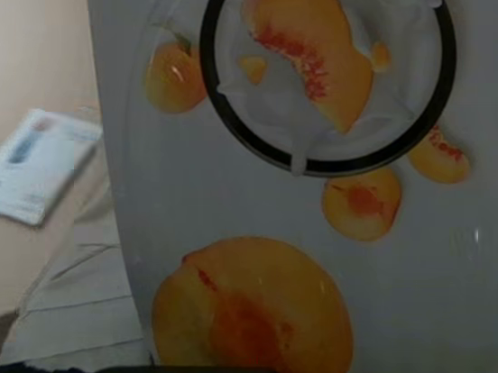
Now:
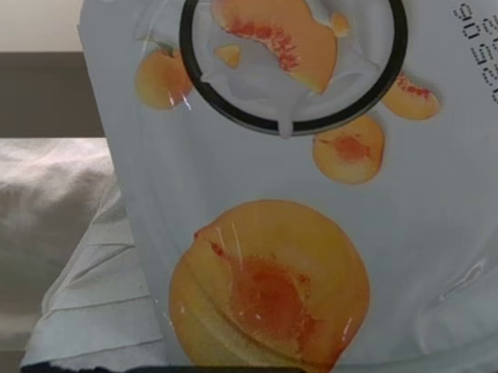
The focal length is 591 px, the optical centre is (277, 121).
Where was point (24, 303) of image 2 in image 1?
out of view
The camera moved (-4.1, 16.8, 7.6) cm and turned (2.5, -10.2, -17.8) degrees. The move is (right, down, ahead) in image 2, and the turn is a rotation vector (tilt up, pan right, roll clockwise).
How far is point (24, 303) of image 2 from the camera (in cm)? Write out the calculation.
In image 1: out of view, so can't triangulate
Estimated depth: about 80.4 cm
